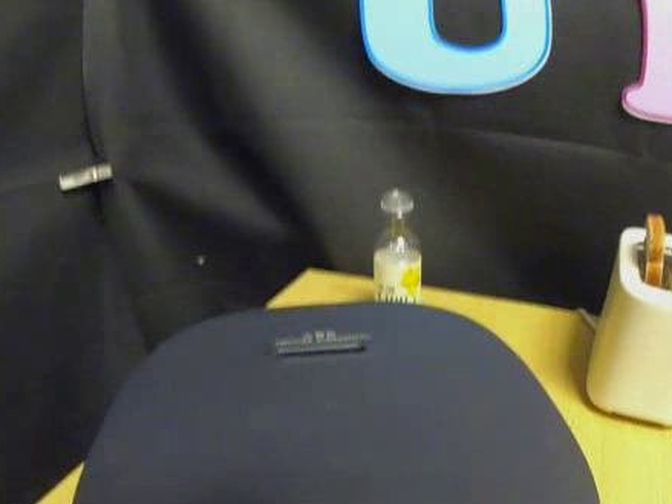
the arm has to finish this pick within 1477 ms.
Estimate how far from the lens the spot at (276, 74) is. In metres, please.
0.766 m
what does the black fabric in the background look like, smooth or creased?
creased, with folds
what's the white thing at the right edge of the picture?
a toaster
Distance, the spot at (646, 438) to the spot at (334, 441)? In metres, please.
0.392 m
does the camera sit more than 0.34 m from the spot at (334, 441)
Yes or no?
no
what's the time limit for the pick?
the pick has to be finished within 1477 ms.
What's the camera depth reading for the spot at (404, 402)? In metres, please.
0.211 m
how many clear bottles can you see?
just one
